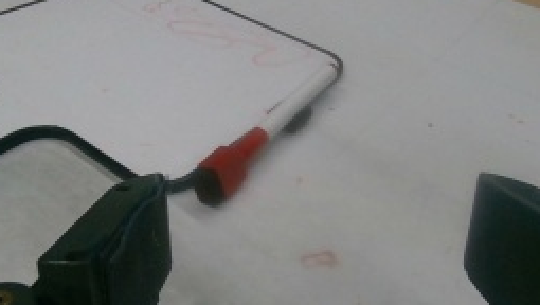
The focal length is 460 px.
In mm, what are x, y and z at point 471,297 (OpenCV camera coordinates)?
(79, 57, 174)

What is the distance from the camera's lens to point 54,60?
277 mm

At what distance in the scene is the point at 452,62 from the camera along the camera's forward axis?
1.036ft

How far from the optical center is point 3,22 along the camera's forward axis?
12.12 inches

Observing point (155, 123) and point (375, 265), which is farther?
point (155, 123)

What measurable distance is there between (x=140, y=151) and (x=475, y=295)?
16.0cm

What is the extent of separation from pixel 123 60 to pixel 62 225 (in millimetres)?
126

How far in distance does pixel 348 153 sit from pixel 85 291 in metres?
0.182

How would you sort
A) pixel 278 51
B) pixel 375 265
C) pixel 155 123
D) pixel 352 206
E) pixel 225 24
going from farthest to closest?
pixel 225 24 → pixel 278 51 → pixel 155 123 → pixel 352 206 → pixel 375 265

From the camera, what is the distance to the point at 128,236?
0.078m

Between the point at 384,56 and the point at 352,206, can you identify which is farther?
the point at 384,56

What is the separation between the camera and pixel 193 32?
313mm

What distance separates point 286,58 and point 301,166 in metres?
0.097

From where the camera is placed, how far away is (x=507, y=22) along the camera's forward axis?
0.372 metres

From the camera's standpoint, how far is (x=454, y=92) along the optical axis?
0.945 ft

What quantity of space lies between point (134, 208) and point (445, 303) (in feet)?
0.444

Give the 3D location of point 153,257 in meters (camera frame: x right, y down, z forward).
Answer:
(-0.023, 0.021, 0.090)

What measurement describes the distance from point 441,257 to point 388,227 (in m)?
0.025

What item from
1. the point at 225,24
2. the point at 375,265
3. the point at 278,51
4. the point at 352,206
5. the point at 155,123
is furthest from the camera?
the point at 225,24

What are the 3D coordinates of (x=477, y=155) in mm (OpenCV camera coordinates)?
(110, 2, 241)

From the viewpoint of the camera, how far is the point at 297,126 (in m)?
0.249

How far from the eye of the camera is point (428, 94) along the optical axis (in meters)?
0.283

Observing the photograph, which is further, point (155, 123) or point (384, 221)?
point (155, 123)
